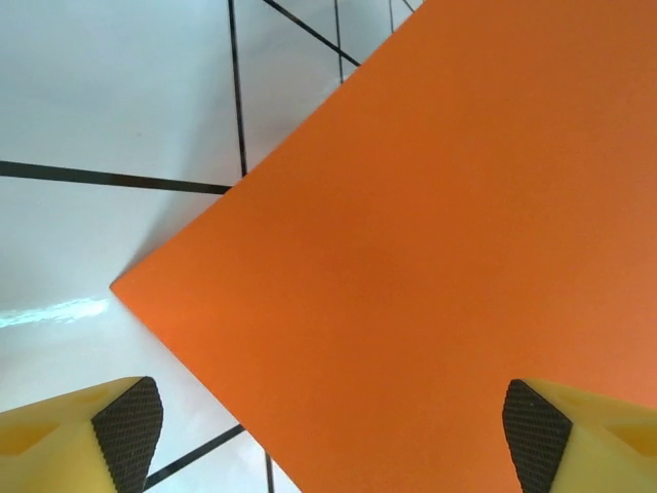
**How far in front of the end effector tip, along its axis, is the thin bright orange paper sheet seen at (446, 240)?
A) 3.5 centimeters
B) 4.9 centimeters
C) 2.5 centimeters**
A) 3.5 centimeters

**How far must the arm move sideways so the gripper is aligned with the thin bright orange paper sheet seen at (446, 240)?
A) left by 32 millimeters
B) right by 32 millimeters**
B) right by 32 millimeters

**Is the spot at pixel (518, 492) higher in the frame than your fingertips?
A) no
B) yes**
A) no

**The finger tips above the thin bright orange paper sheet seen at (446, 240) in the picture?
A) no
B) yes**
A) no

